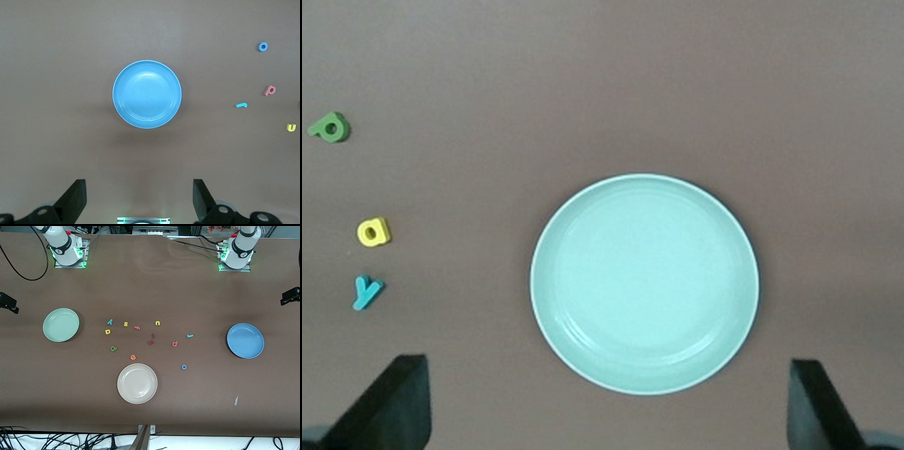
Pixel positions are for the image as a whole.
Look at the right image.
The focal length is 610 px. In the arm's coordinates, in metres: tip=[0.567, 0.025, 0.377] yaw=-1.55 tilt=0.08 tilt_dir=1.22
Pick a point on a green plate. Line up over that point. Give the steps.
Green plate: pixel (643, 281)
Where the gripper would land: (669, 183)
Offset right in the picture ≈ -0.024 m
Offset up in the picture ≈ -0.092 m
Picture right, in the arm's axes = (cos(yaw), sin(yaw)) = (cos(-1.55), sin(-1.55)) = (0.021, -1.000)
Picture up, in the arm's axes = (-sin(yaw), cos(yaw)) = (1.000, 0.021)
Move = offset right × picture right + offset up × picture up = -0.024 × (0.021, -1.000) + (-0.092) × (1.000, 0.021) = (-0.093, 0.022) m
New position = tip + move = (0.567, 0.025) + (-0.093, 0.022) = (0.474, 0.047) m
Distance to move = √((-0.093)² + 0.022²) = 0.096 m
Lined up before moving (within 0.02 m)? 0.096 ≥ 0.02, so no
